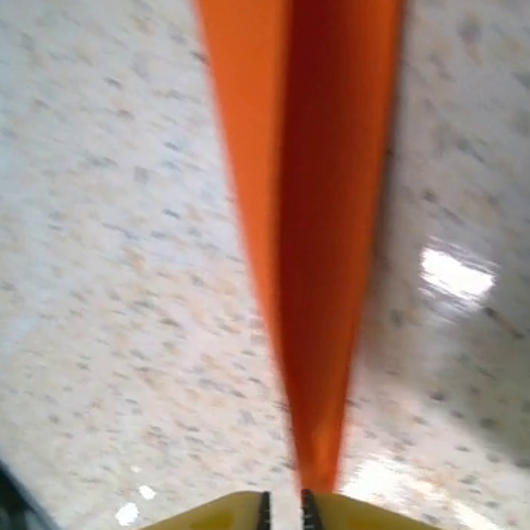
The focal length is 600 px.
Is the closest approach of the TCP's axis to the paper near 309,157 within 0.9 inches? no
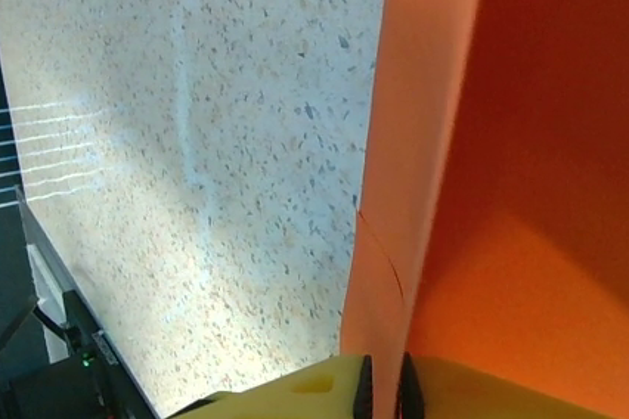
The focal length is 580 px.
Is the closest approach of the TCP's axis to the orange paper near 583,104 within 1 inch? no
